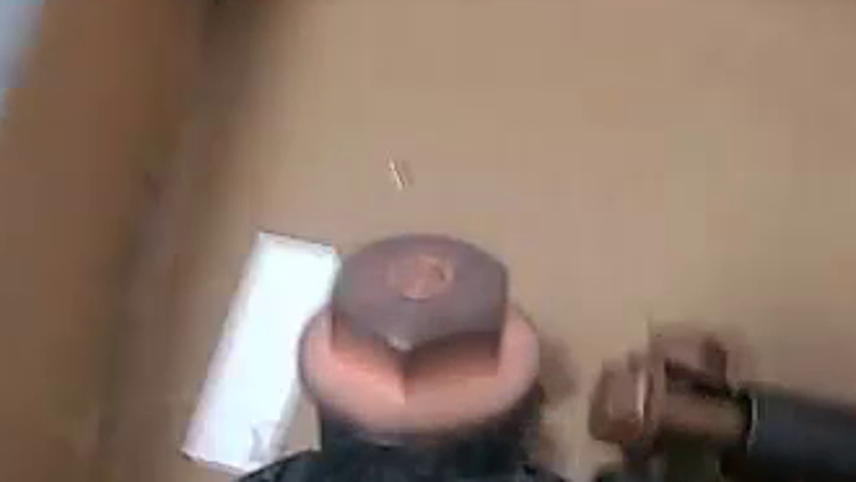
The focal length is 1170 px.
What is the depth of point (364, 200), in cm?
25.8
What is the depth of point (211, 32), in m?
0.28
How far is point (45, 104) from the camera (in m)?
0.21
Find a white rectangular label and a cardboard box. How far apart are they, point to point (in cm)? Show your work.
White rectangular label: pixel (245, 405), depth ≈ 23.8 cm
Cardboard box: pixel (763, 42), depth ≈ 26.8 cm
Difference across the image ≈ 13.9 cm
Depth difference = 26.8 - 23.8 = 3.0 cm
Straight-line distance = sqrt(difference across the image^2 + depth difference^2) = sqrt(13.9^2 + 3.0^2) = 14.2 cm
